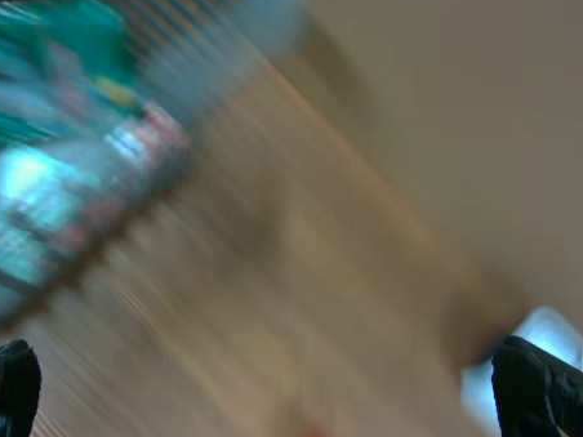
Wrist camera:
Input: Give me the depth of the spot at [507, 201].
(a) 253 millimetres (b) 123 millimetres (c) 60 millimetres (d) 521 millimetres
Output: d
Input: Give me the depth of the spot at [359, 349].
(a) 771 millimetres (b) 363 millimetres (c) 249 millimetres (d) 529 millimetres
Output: d
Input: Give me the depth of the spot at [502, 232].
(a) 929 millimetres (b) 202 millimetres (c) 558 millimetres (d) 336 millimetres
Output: c
